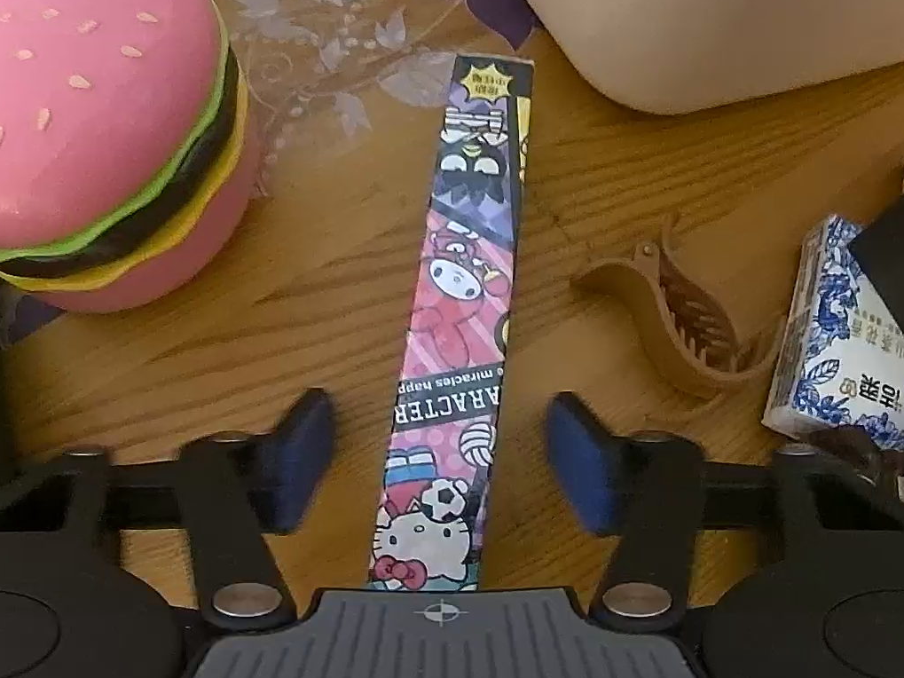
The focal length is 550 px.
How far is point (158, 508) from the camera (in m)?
0.080
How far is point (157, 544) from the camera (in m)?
0.125
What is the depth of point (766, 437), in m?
0.141
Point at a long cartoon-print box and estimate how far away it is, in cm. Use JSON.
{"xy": [428, 539], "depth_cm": 10.8}
